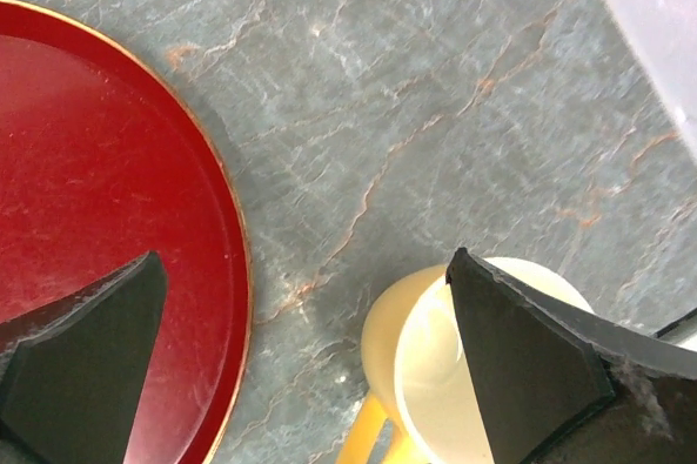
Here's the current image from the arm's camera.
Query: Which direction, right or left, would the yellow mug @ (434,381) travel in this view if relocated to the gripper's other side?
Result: Left.
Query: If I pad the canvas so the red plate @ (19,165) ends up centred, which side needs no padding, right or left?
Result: Right.
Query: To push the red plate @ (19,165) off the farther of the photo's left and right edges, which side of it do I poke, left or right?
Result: Left.
